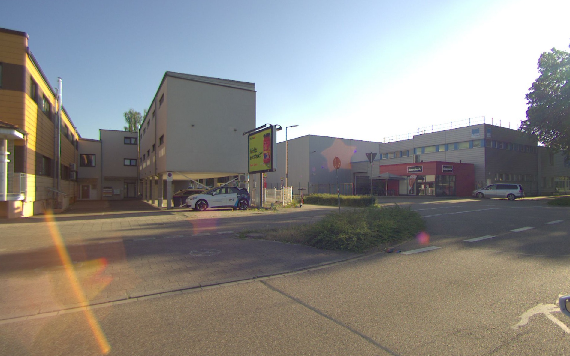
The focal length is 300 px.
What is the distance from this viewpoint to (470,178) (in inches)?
1448

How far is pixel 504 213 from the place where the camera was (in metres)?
14.1

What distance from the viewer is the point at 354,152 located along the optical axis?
199ft

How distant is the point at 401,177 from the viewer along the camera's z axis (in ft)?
118

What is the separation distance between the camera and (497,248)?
7.07 meters

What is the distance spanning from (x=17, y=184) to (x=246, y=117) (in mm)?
15266

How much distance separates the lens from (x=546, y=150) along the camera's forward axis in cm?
3980

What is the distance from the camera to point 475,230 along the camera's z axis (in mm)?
9766

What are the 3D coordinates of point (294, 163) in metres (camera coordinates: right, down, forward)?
(1.86, -2.85, 58.48)

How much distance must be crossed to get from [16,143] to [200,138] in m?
10.7

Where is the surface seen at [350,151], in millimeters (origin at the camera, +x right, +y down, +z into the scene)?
(13365, -5230, 60168)

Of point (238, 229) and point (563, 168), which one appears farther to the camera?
point (563, 168)

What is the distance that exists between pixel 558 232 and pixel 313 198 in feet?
58.2

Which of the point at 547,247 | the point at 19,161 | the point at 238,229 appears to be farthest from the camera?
the point at 19,161

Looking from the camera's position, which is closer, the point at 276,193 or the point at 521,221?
the point at 521,221

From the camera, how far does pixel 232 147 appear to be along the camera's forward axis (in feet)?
79.7

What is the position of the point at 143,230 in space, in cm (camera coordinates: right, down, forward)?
(-431, 154, 902)

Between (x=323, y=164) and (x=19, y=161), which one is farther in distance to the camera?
(x=323, y=164)

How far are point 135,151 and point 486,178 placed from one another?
47545 millimetres

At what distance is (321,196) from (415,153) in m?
19.8

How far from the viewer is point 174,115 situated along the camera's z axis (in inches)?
868

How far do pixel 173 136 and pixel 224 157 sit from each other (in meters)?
4.09

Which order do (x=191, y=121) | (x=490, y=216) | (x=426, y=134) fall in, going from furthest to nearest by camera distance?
(x=426, y=134), (x=191, y=121), (x=490, y=216)
